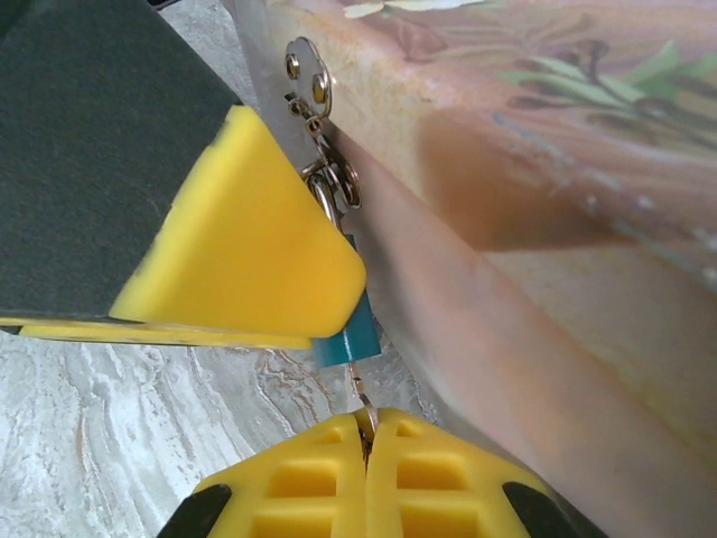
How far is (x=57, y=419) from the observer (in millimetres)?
191

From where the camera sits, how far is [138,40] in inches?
2.38

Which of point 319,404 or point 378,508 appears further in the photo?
point 319,404

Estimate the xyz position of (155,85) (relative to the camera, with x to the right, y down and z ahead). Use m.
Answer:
(-0.028, -0.026, 0.060)

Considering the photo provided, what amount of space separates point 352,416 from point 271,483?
0.02 m

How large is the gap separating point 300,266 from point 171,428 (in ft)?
0.47

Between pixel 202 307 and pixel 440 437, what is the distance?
47mm

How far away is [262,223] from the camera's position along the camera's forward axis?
0.217ft

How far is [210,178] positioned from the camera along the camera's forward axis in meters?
0.06

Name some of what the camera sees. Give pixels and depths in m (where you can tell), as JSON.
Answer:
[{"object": "thin key", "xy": [359, 395]}, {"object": "teal padlock", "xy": [338, 340], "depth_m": 0.084}]

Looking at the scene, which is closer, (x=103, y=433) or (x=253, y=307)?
(x=253, y=307)

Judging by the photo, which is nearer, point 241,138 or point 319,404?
point 241,138

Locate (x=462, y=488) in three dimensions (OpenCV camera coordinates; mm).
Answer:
(16, 34, 68)

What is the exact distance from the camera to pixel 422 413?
0.16m

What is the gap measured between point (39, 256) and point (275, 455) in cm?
4.6

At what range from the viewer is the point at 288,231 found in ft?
0.23

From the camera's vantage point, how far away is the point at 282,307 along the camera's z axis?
0.07m

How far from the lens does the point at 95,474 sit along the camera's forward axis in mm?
174
